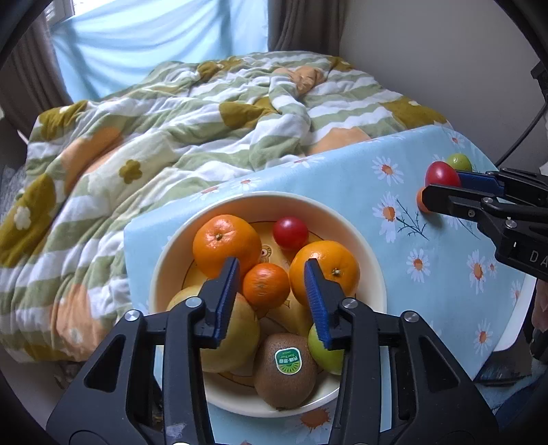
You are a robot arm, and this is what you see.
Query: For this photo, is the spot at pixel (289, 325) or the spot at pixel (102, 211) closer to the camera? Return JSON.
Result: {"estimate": "spot at pixel (289, 325)"}
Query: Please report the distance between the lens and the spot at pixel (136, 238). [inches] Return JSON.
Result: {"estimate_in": 8.3}
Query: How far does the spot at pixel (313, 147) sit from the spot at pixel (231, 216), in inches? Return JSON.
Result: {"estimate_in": 16.2}
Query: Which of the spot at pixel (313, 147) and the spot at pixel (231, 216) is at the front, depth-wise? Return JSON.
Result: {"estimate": "spot at pixel (231, 216)"}
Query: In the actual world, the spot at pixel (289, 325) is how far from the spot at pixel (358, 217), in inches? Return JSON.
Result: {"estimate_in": 5.6}
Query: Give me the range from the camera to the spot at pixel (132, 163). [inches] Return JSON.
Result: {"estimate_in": 18.2}
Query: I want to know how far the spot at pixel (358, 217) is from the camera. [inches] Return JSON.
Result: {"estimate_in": 9.1}
